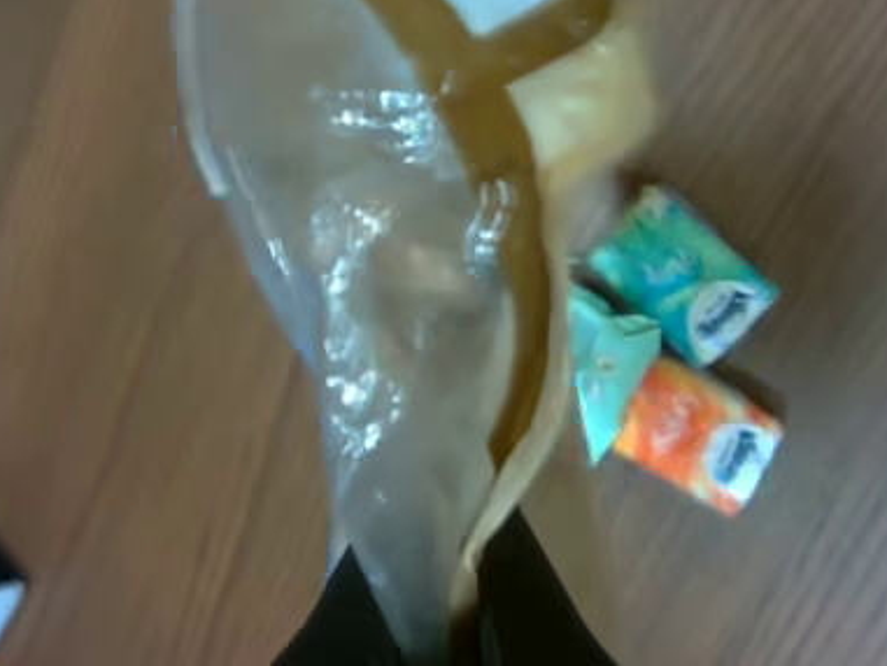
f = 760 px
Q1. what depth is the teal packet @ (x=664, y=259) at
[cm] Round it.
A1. 35 cm.

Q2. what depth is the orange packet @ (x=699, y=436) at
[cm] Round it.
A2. 35 cm.

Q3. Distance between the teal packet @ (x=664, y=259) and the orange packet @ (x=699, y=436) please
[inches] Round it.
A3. 3 in.

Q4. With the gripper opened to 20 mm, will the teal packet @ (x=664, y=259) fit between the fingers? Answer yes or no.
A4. No.

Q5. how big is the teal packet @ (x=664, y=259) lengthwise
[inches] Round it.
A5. 3 in.

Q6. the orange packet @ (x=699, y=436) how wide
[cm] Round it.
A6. 7 cm.

